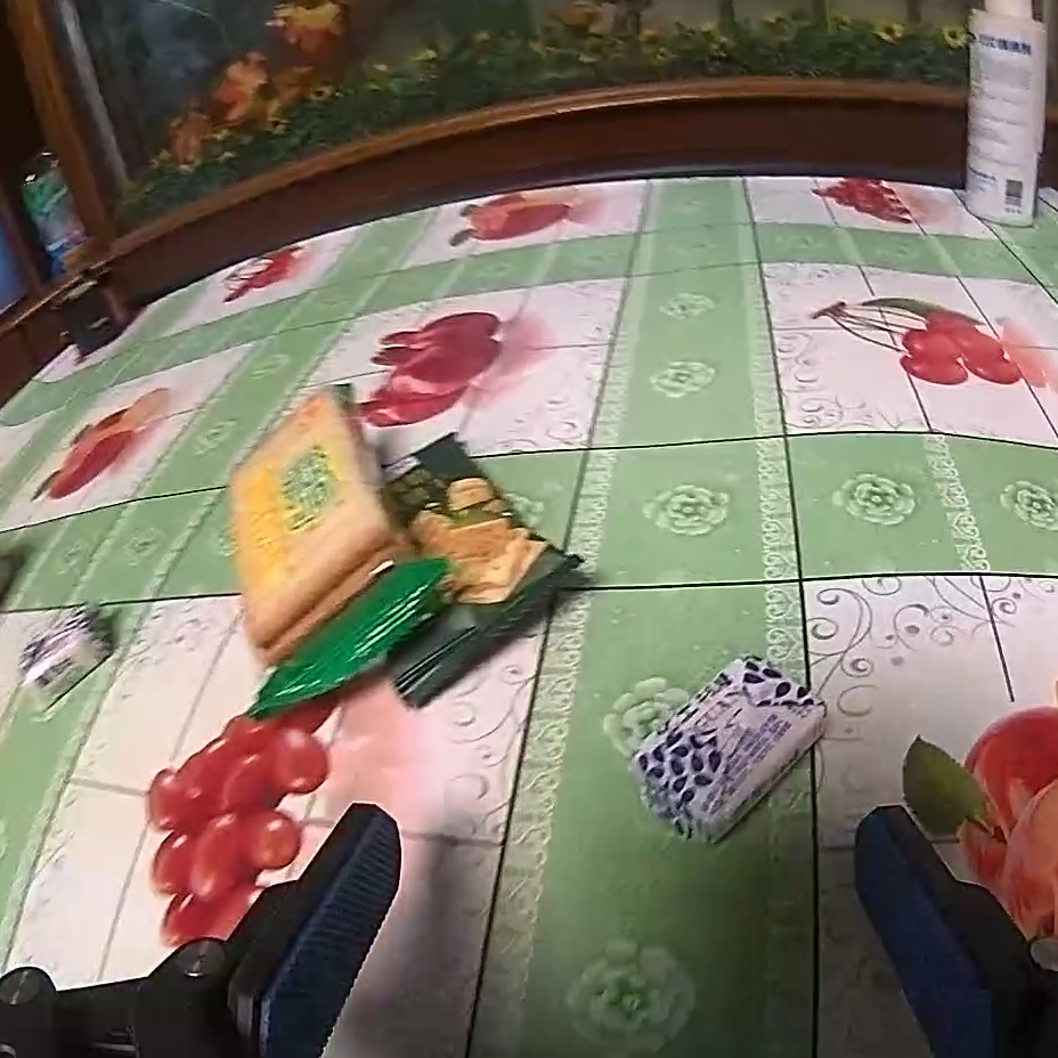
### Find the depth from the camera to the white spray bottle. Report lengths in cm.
26cm

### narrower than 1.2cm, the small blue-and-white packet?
Nope

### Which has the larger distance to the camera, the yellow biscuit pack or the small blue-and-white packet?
The yellow biscuit pack

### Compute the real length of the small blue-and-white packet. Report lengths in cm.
4cm

